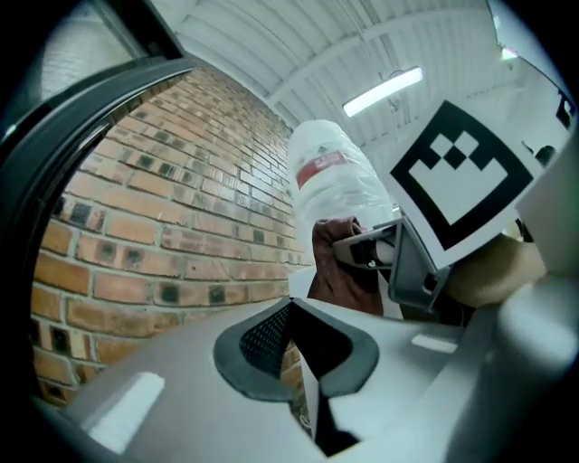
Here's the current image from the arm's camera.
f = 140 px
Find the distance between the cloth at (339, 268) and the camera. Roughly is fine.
Looks like 168 millimetres.
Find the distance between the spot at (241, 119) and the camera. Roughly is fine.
Looks like 635 millimetres.
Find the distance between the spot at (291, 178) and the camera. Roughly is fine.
Looks like 421 millimetres.
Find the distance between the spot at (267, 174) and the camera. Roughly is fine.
Looks like 634 millimetres.
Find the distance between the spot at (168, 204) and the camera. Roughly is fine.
Looks like 265 millimetres.
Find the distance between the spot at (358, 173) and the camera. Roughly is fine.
Looks like 270 millimetres.
